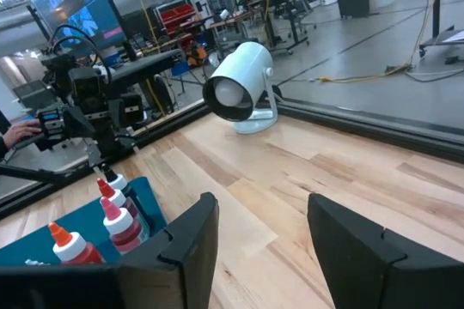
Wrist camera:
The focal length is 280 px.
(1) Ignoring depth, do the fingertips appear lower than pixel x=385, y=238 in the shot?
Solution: no
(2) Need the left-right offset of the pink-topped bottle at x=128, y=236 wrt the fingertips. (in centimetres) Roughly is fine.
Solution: left 13 centimetres
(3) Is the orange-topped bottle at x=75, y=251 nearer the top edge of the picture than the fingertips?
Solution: no
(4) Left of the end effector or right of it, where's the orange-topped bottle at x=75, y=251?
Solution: left
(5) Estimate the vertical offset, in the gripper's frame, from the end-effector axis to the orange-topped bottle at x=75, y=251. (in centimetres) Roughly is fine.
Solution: down 13 centimetres
